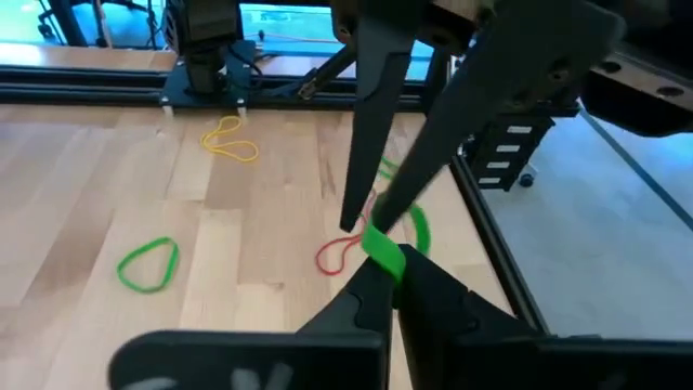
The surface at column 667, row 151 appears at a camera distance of 201.4 cm.
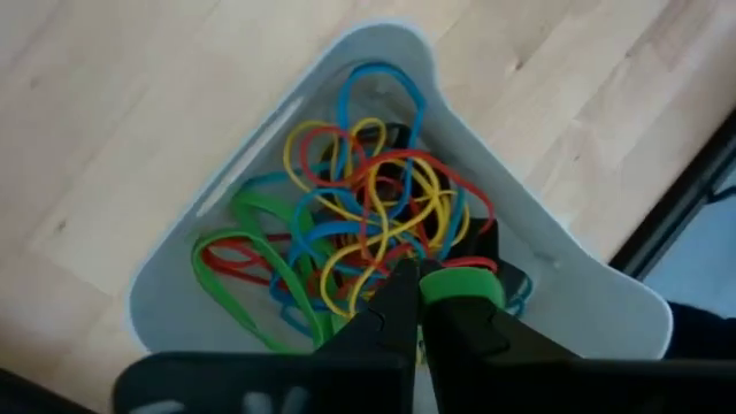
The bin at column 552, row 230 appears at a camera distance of 18.3 cm.
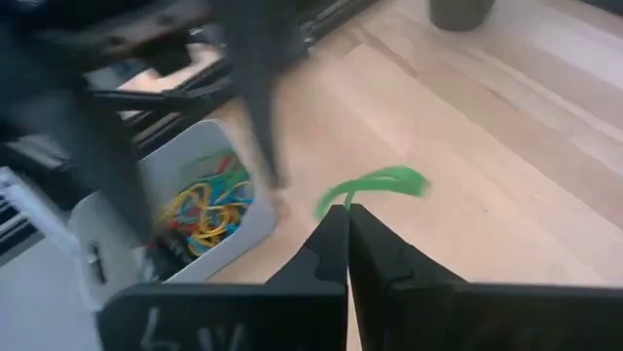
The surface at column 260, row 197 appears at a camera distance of 32.1 cm.
